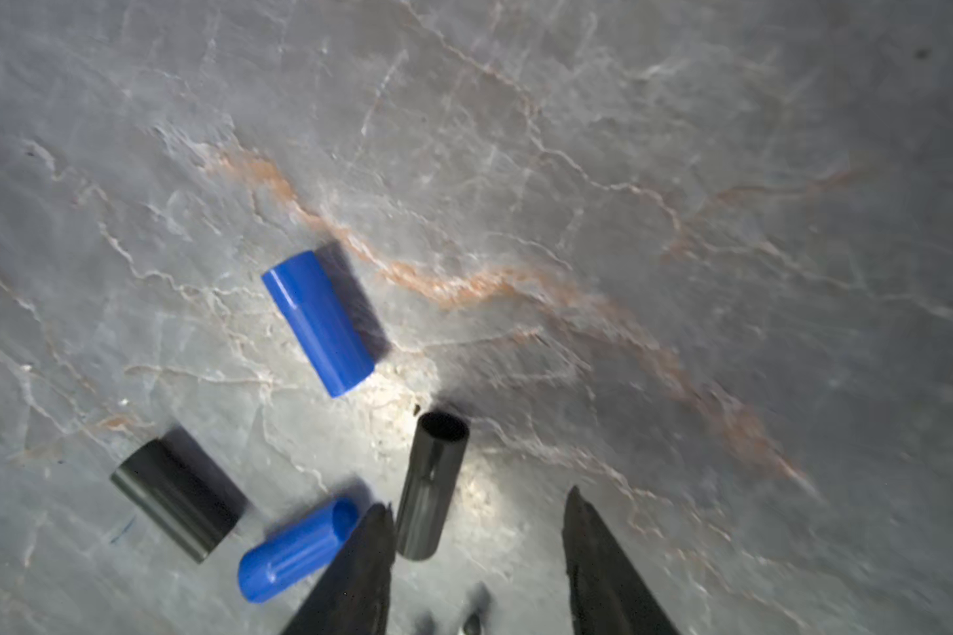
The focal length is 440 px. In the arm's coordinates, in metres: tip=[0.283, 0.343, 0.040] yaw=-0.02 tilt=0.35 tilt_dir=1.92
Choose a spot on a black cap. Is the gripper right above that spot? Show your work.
Black cap: at (430, 489)
Where the gripper would land: (486, 458)
Offset right in the image ≈ -0.013 m
Offset up in the image ≈ -0.002 m
Image right, in the arm's axes = (cos(yaw), sin(yaw)) = (cos(-0.02), sin(-0.02)) = (1.000, -0.020)
Image up, in the arm's axes = (-sin(yaw), cos(yaw)) = (0.020, 1.000)
Move = offset right · image right + offset up · image up = -0.013 · (1.000, -0.020) + (-0.002) · (0.020, 1.000) = (-0.013, -0.002) m
Goal = tip + move = (0.283, 0.343) + (-0.013, -0.002) = (0.270, 0.341) m
Distance to move = √((-0.013)² + (-0.002)²) = 0.013 m
Lined up (within 0.02 m)? 0.013 < 0.02, so yes
